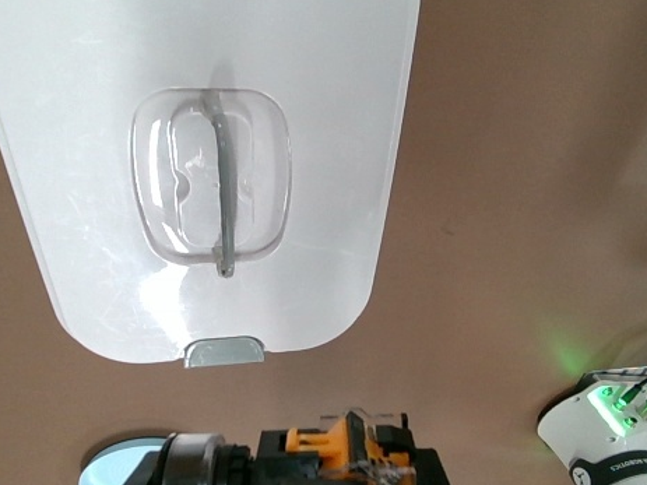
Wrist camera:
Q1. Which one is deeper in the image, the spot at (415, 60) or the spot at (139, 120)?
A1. spot at (415, 60)

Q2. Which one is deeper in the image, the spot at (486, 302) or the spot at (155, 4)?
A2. spot at (486, 302)

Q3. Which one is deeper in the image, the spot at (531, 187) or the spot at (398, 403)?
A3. spot at (398, 403)

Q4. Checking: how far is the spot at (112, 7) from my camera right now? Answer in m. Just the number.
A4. 0.276

